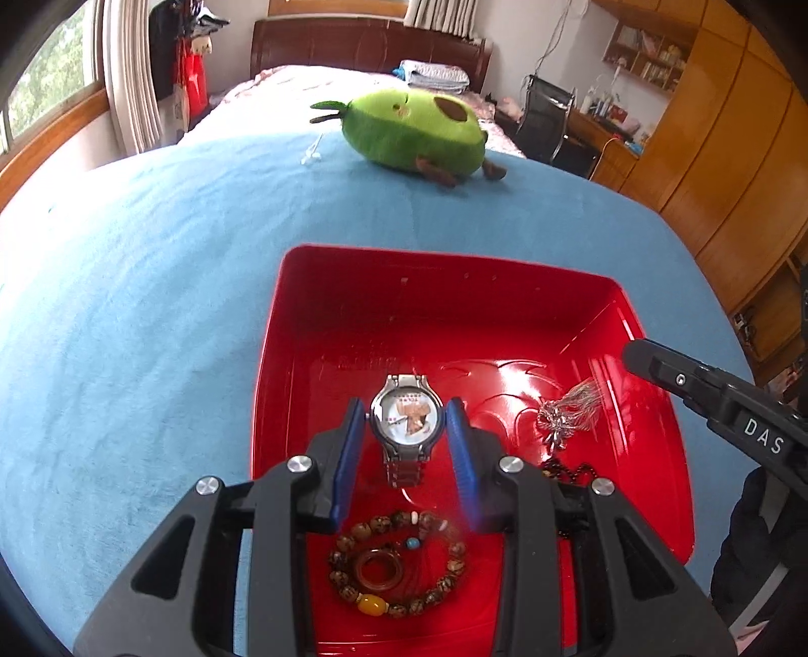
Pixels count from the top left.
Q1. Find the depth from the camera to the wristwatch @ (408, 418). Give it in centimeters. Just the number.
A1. 11.5

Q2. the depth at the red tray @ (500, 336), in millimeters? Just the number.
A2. 242

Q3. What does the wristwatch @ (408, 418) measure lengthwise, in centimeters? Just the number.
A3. 3.9

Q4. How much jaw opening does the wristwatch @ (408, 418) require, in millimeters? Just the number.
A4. 27

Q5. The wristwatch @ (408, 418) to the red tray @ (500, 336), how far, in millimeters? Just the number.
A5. 150

